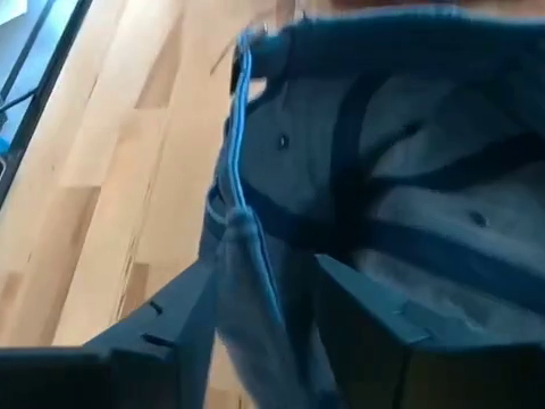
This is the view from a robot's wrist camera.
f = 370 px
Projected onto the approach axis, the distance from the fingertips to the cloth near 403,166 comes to 0.07 meters.
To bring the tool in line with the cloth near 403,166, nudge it right.
